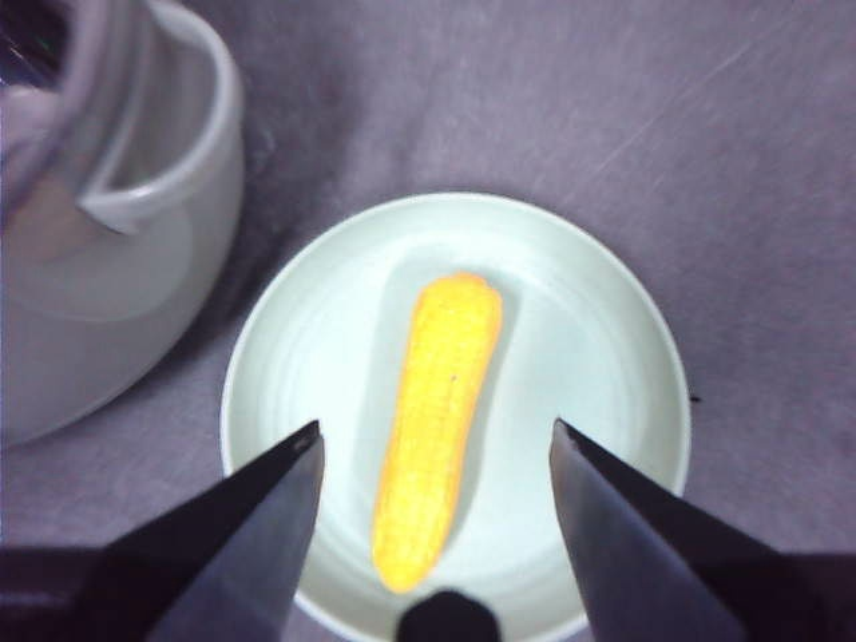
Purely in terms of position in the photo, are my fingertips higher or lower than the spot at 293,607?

higher

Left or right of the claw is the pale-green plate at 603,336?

right

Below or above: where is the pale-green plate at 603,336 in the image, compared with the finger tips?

above

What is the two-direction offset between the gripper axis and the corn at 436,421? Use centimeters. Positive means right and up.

[-0.1, -5.4]

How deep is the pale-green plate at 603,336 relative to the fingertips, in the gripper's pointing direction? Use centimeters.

14.2

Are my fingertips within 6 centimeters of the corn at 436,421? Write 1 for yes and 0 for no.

0

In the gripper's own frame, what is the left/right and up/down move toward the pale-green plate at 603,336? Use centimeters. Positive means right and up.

[7.7, -3.6]

